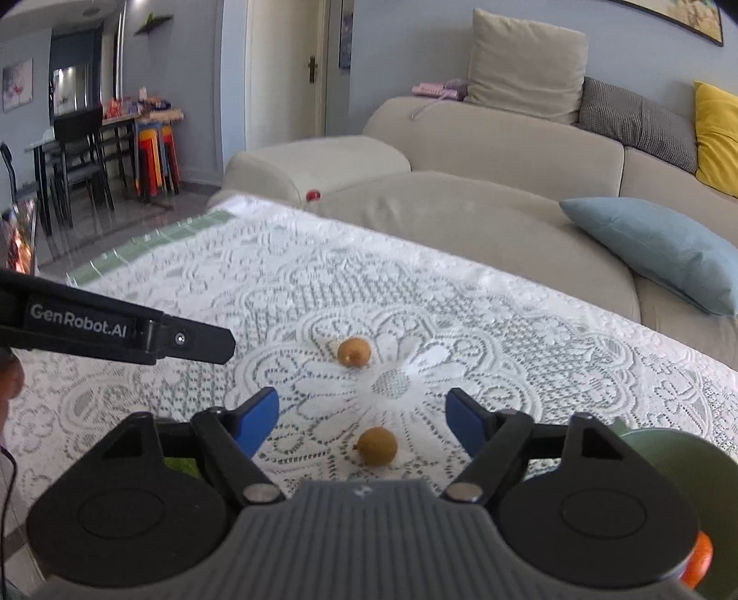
- measured depth of the spot at pixel 391,560 (millimeters): 39
- measured depth of the spot at pixel 201,277 (millimeters): 415
- measured depth of the spot at pixel 483,281 (millimeters): 439
